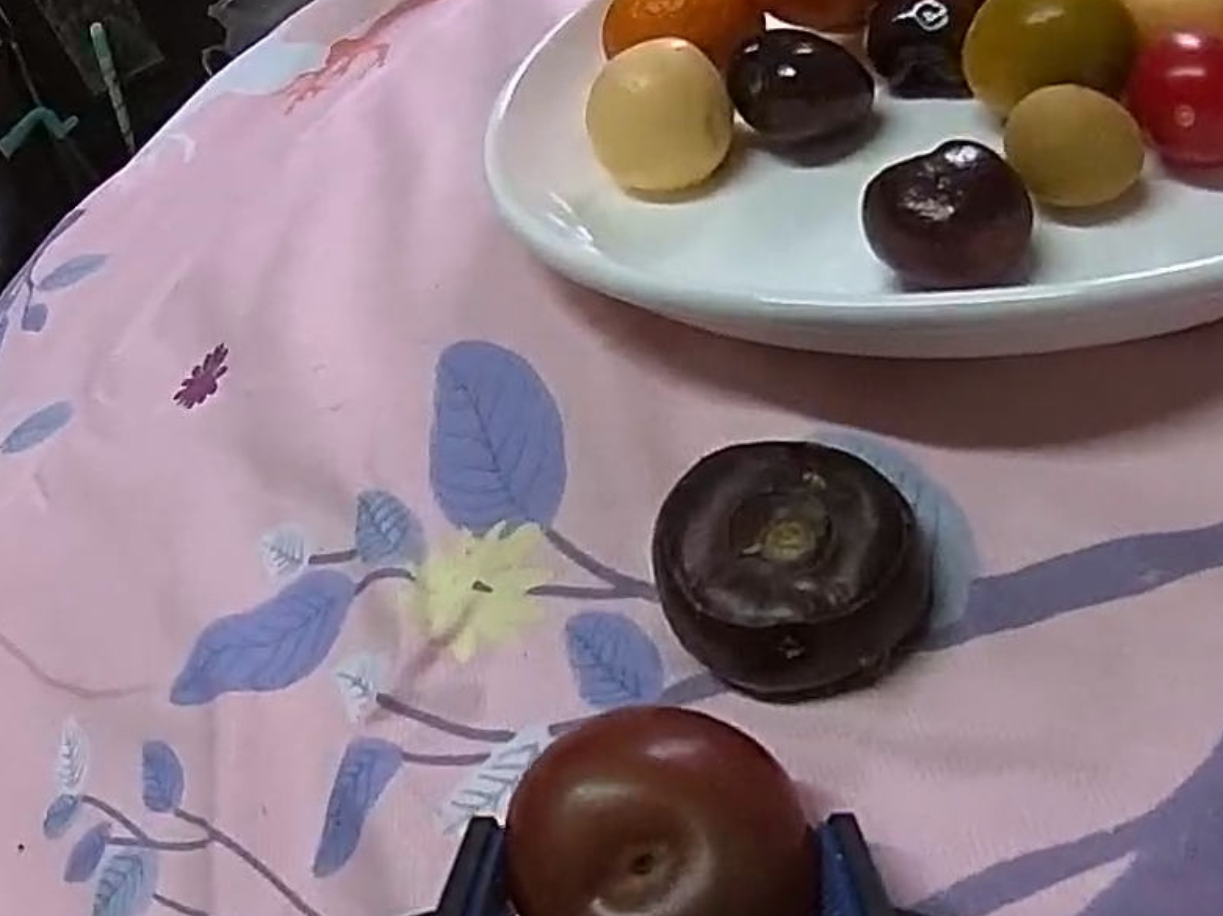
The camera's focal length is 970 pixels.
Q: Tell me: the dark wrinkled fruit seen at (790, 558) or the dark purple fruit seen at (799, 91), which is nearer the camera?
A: The dark wrinkled fruit is the nearer one.
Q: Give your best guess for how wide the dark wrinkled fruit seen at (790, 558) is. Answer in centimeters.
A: About 4.2cm.
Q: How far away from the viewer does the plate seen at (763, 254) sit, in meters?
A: It's about 0.204m away.
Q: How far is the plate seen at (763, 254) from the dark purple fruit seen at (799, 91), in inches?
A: Roughly 1.7in in a straight line.
